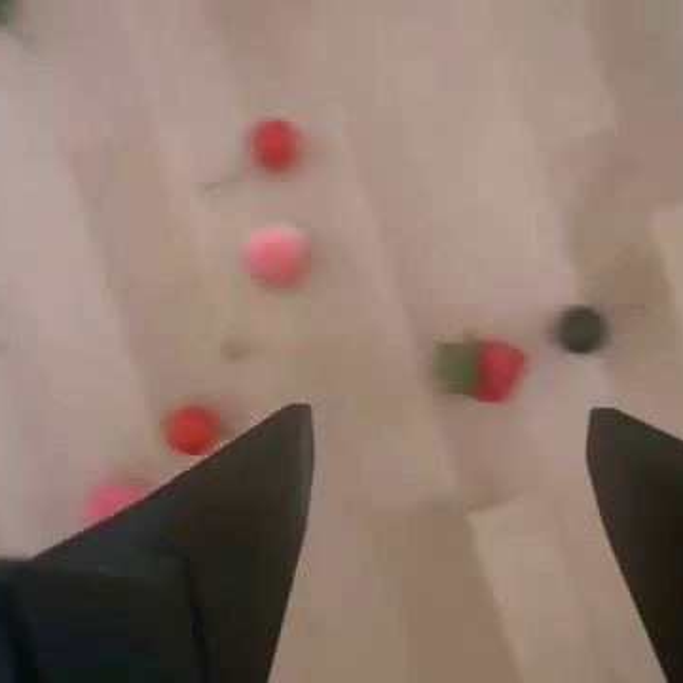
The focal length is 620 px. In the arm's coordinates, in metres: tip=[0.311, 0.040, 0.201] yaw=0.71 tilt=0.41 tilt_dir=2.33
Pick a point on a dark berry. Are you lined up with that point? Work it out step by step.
Dark berry: pixel (581, 327)
Going straight down, the gripper lands at: (433, 397)
Offset right in the image ~ 0.074 m
Offset up in the image ~ 0.035 m
Image right, in the arm's axes = (cos(yaw), sin(yaw)) = (cos(0.71), sin(0.71)) = (0.758, 0.652)
Image up, in the arm's axes = (-sin(yaw), cos(yaw)) = (-0.652, 0.758)
Move = offset right * image right + offset up * image up = 0.074 * (0.758, 0.652) + 0.035 * (-0.652, 0.758) = (0.033, 0.075) m
Target = tip + move = (0.311, 0.040) + (0.033, 0.075) = (0.344, 0.115) m
Length of the move = sqrt(0.033**2 + 0.075**2) = 0.082 m
Lined up (within 0.02 m)? 0.082 >= 0.02, so no
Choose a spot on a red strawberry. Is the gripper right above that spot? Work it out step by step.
Red strawberry: pixel (482, 367)
Going straight down, the gripper lands at: (433, 397)
Offset right in the image ~ 0.024 m
Offset up in the image ~ 0.015 m
Image right, in the arm's axes = (cos(yaw), sin(yaw)) = (cos(0.71), sin(0.71)) = (0.758, 0.652)
Image up, in the arm's axes = (-sin(yaw), cos(yaw)) = (-0.652, 0.758)
Move = offset right * image right + offset up * image up = 0.024 * (0.758, 0.652) + 0.015 * (-0.652, 0.758) = (0.008, 0.027) m
Target = tip + move = (0.311, 0.040) + (0.008, 0.027) = (0.319, 0.067) m
Length of the move = sqrt(0.008**2 + 0.027**2) = 0.028 m
Lined up (within 0.02 m)? 0.028 >= 0.02, so no
